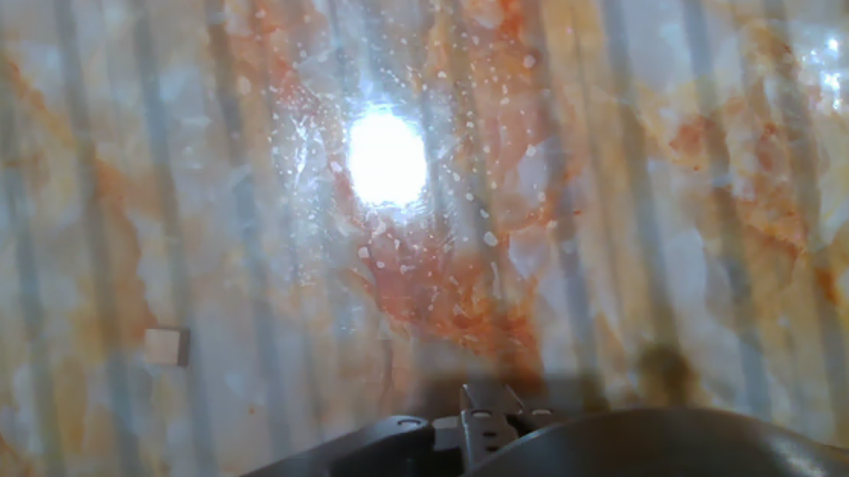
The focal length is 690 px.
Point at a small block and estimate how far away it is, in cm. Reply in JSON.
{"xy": [166, 342], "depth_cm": 40.7}
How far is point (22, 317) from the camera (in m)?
0.41
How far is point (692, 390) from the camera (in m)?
0.39
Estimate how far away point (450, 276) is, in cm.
40.0
